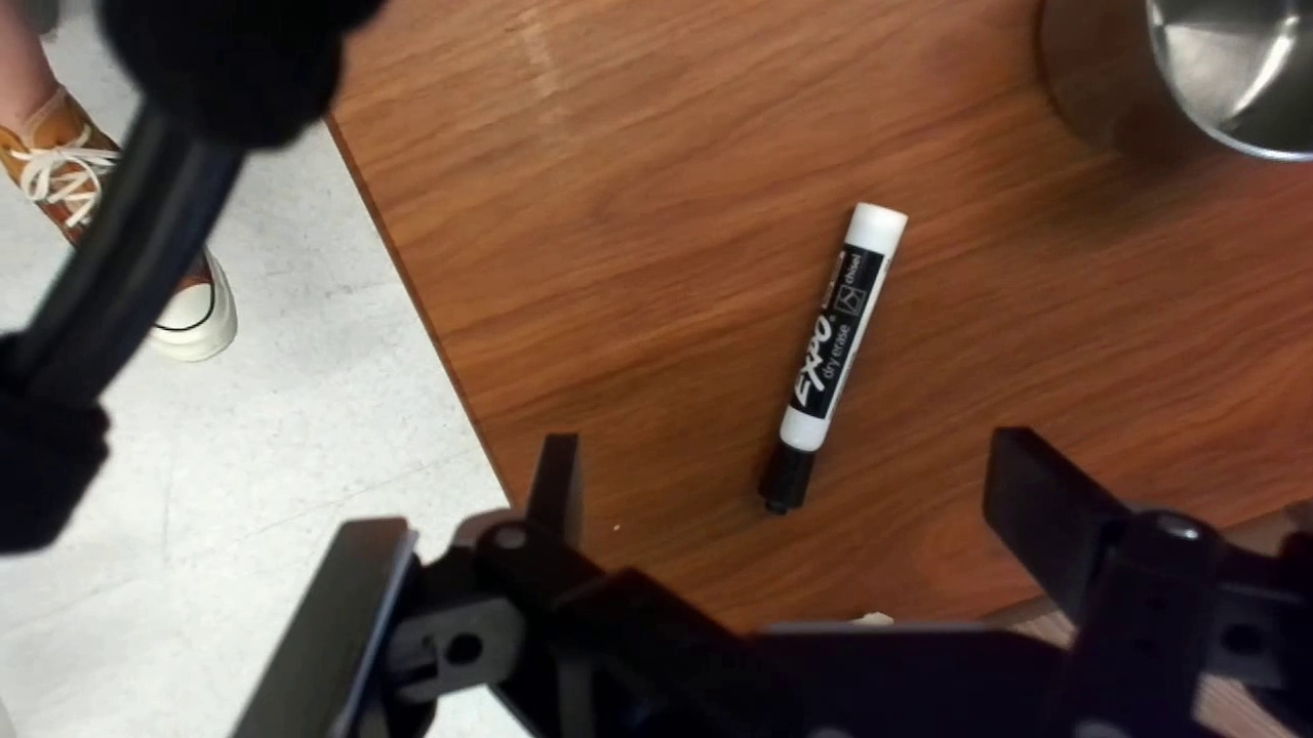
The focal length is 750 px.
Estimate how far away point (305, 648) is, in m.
0.091
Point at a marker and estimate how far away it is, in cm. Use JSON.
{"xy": [877, 223], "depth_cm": 26.7}
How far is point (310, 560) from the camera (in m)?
1.170
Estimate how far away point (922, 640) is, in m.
0.096
